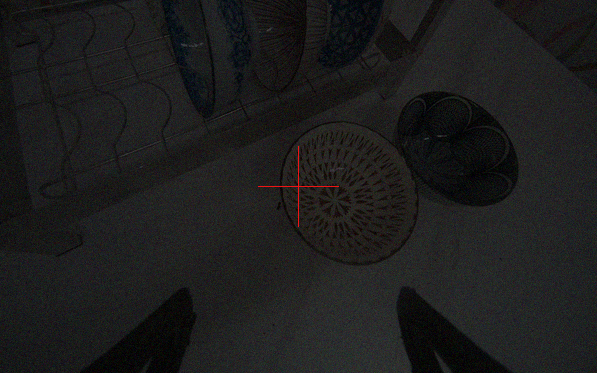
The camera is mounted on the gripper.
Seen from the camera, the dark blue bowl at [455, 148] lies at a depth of 23.5 cm.
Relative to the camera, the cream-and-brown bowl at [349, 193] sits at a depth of 21.5 cm.
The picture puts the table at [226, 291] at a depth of 18.6 cm.
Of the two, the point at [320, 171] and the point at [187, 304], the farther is the point at [320, 171].
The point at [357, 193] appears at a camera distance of 21.4 cm.
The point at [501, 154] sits 20.4 cm from the camera.
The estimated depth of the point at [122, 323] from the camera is 17.1 cm.
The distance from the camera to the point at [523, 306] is 20.6 cm.
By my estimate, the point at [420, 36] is 21.1 cm from the camera.
